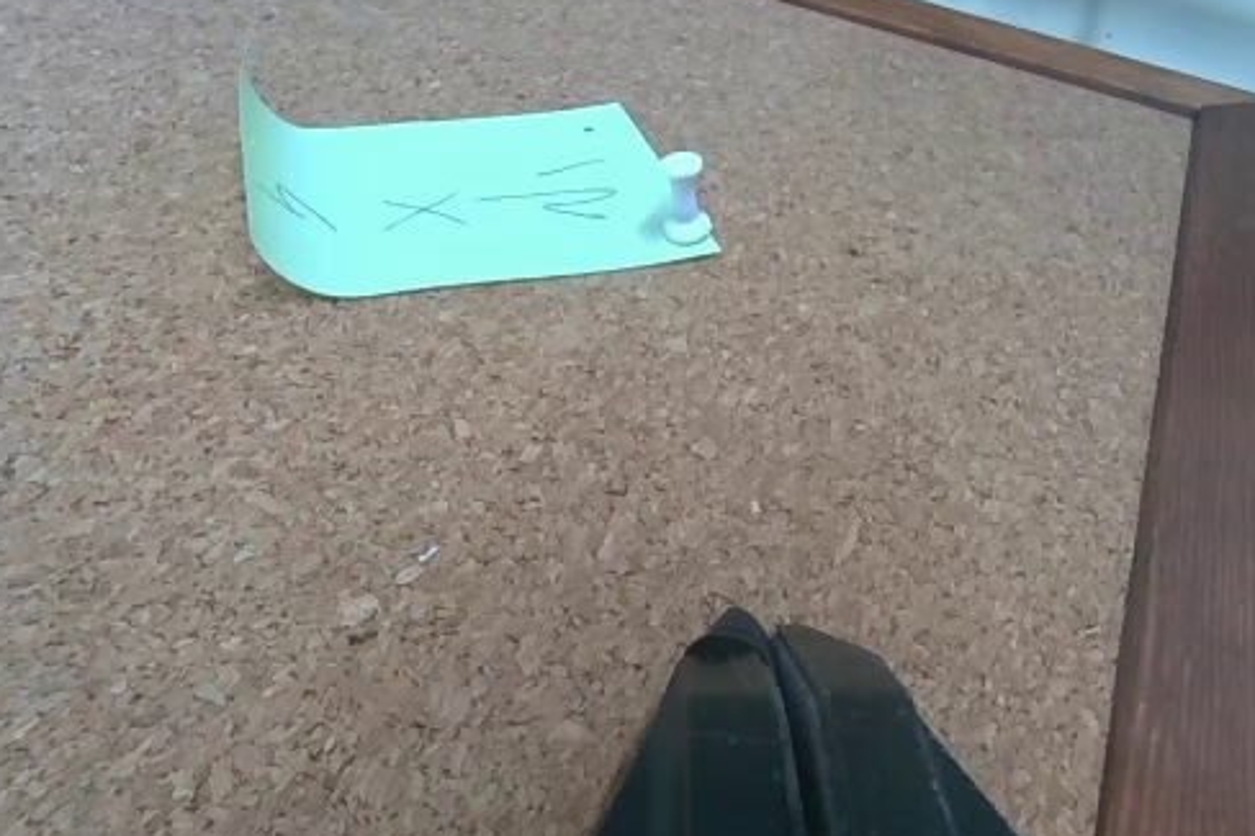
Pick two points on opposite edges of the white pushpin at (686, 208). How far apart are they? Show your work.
Real span ≈ 1.4 cm
Edges: (686, 153), (686, 245)
Apparent span = 245 - 153 = 92 px
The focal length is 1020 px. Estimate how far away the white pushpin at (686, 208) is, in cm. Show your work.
Depth = focal length × real span / apparent span = 1020 × 1.4 / 92 = 15.5 cm
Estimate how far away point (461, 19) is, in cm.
20.6
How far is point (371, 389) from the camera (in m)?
0.129
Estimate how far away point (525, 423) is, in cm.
12.9
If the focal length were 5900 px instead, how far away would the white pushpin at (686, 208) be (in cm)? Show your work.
Depth = focal length × real span / apparent span = 5900 × 1.4 / 92 = 89.8 cm
